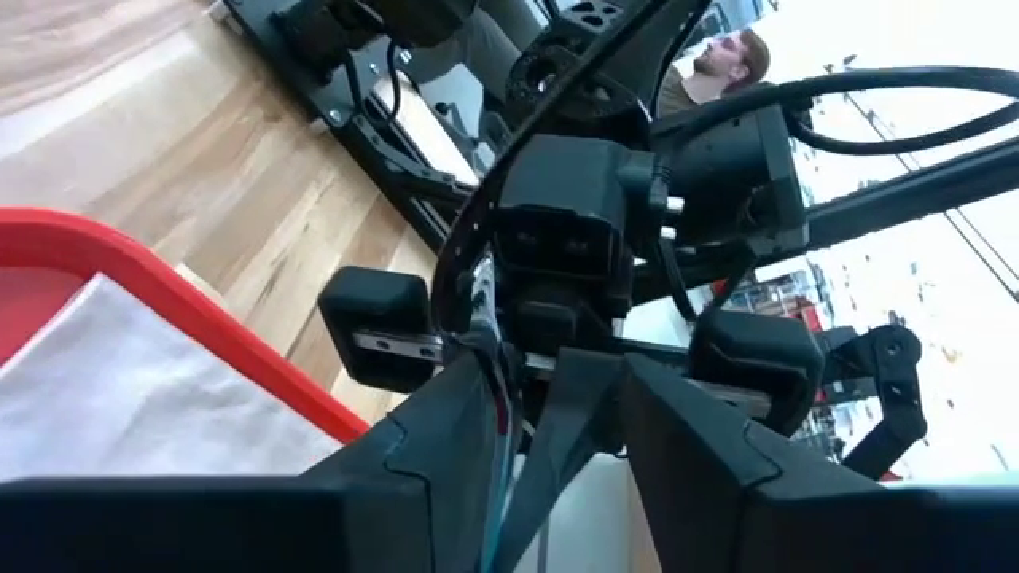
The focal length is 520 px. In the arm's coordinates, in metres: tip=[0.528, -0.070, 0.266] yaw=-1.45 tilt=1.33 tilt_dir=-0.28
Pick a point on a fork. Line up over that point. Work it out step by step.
Fork: at (510, 494)
Going straight down, the gripper lands at: (17, 567)
Gap right in the image ~ 0.059 m
Gap up in the image ~ 0.007 m
Image right, in the arm's axes = (cos(yaw), sin(yaw)) = (cos(-1.45), sin(-1.45)) = (0.121, -0.993)
Image up, in the arm's axes = (-sin(yaw), cos(yaw)) = (0.993, 0.121)
Move = gap right * image right + gap up * image up = 0.059 * (0.121, -0.993) + 0.007 * (0.993, 0.121) = (0.014, -0.058) m
New position = tip + move = (0.528, -0.070) + (0.014, -0.058) = (0.542, -0.128) m
Distance to move = sqrt(0.014**2 + (-0.058)**2) = 0.060 m
Lined up already (within 0.02 m)? 0.060 >= 0.02, so no
